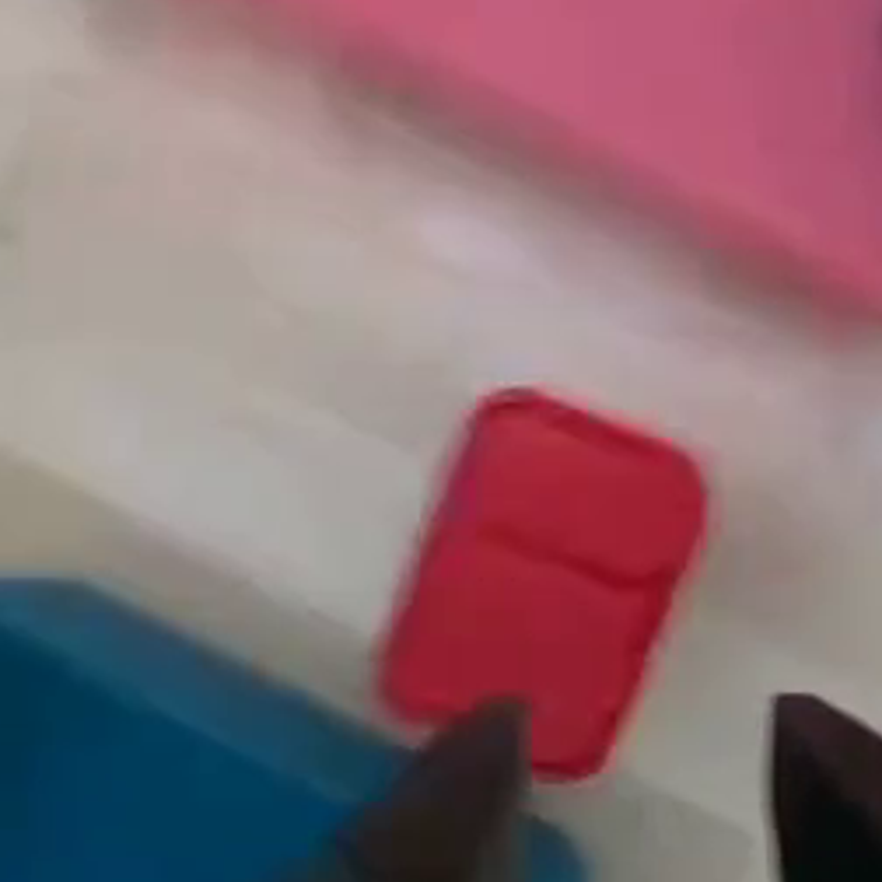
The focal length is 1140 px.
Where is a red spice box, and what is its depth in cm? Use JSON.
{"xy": [540, 579], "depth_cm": 20.5}
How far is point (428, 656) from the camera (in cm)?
20.8
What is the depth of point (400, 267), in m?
0.283
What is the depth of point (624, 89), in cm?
27.4
